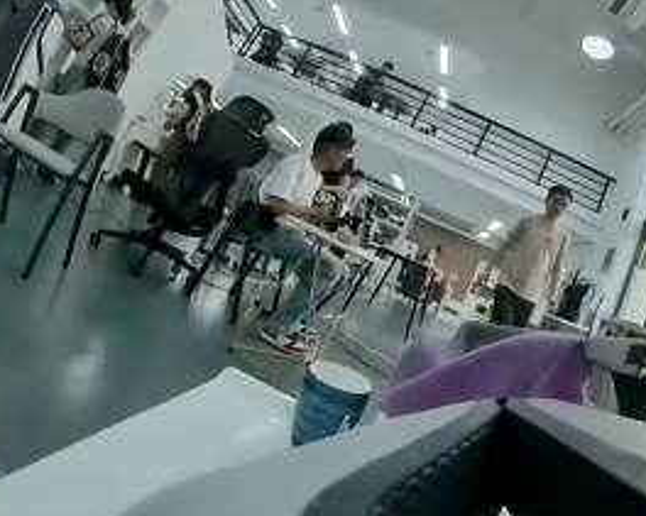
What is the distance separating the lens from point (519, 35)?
5.543 meters

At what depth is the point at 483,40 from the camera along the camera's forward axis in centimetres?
592.2

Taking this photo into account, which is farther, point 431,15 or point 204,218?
point 431,15

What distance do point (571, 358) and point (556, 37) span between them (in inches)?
294.52

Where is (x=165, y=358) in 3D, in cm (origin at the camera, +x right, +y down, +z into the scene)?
(-62.4, 38.2, 152.9)

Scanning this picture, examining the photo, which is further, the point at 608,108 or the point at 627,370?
the point at 608,108

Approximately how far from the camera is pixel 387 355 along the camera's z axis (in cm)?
278.1

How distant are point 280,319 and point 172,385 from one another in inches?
33.09

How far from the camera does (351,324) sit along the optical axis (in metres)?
3.328

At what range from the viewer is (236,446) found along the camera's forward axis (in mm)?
387

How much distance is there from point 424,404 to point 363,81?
7.392 meters

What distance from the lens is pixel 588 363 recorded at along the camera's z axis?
0.973ft

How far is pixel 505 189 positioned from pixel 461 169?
34.49 inches

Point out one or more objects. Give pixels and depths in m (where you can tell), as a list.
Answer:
- cup (336, 404): 0.388 m
- towel (493, 370)

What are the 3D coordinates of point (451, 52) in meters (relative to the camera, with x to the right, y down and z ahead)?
(2.226, -4.076, 6.335)

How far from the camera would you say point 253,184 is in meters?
2.256

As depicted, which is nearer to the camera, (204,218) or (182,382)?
(182,382)

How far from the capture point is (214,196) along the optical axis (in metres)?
2.344
